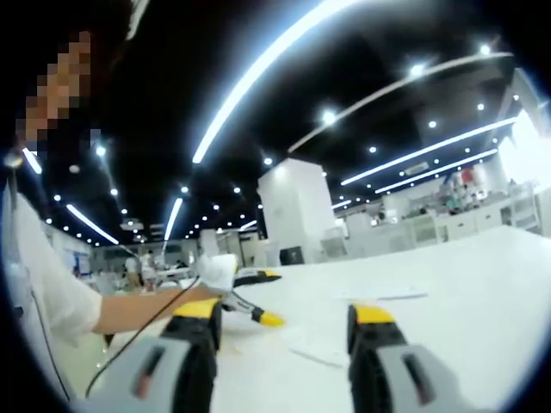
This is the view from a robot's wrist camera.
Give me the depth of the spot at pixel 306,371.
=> The camera is 0.166 m from the spot at pixel 306,371.
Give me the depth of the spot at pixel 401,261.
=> The camera is 0.585 m from the spot at pixel 401,261.
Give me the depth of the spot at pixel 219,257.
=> The camera is 0.327 m from the spot at pixel 219,257.
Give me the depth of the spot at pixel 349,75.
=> The camera is 1.743 m from the spot at pixel 349,75.
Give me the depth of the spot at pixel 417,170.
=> The camera is 4.184 m from the spot at pixel 417,170.
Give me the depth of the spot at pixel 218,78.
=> The camera is 1.503 m from the spot at pixel 218,78.
